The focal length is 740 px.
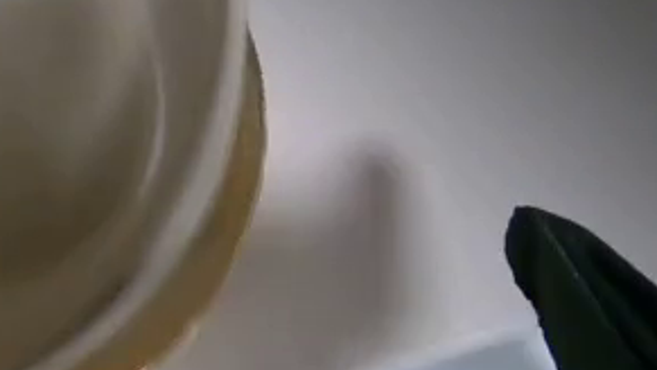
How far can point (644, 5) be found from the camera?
0.654ft

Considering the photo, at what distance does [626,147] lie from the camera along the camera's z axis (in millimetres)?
193

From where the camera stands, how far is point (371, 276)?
194 mm

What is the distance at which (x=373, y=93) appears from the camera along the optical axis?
0.668 ft

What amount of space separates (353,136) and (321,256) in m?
0.033

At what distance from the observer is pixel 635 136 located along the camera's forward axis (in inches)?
7.61

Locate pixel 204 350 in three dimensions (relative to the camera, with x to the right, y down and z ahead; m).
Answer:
(-0.033, 0.044, 0.193)

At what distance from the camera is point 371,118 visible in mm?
202

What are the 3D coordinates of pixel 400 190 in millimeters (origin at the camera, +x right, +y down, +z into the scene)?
(17, 2, 197)

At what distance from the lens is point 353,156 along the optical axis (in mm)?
201

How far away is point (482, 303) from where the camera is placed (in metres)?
0.189

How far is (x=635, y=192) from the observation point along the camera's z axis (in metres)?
0.190

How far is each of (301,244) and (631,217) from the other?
7.7 cm

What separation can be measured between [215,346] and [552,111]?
0.338 ft

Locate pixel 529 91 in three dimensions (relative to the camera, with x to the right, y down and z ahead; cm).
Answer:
(4.8, -2.3, 19.9)
